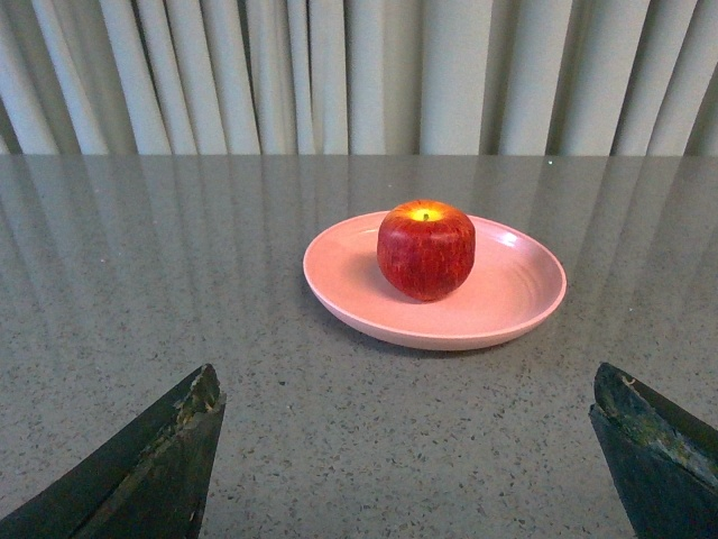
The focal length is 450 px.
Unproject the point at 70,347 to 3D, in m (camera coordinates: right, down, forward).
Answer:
(-0.192, 0.047, 0.295)

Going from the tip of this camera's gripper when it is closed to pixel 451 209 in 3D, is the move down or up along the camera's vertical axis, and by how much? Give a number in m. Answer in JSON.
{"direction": "up", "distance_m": 0.070}

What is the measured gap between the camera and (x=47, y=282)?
0.369 meters

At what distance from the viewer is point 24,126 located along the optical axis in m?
0.682

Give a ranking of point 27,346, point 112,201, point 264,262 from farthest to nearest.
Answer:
point 112,201 → point 264,262 → point 27,346

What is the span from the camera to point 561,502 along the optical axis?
0.201 m

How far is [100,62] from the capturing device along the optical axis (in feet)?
2.120

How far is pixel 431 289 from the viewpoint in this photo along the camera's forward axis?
314mm

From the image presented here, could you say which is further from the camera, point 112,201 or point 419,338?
point 112,201

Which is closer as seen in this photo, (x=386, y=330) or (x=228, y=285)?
(x=386, y=330)

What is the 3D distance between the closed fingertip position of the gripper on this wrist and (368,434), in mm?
146

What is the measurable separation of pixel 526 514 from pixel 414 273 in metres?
0.159

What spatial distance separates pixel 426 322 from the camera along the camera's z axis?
31.4cm

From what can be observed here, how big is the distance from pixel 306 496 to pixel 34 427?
155 mm

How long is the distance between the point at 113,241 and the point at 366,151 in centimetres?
41.1

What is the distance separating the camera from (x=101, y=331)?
0.310 m

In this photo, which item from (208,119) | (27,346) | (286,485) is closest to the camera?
(286,485)

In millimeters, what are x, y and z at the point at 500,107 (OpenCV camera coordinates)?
(227, -270, 712)

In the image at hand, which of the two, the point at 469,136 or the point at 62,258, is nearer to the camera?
the point at 62,258

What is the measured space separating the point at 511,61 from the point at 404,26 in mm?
170

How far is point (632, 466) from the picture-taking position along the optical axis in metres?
0.086

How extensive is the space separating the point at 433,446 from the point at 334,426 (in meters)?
0.052

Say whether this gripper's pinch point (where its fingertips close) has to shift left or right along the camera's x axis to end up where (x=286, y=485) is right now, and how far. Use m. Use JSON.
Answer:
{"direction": "left", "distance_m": 0.043}

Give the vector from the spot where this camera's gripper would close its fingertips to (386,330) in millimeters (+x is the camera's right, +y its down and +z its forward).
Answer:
(8, 11, 169)

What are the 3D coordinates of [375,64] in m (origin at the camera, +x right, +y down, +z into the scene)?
(0.024, -0.303, 0.640)

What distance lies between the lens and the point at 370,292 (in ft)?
1.130

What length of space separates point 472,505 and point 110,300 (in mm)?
296
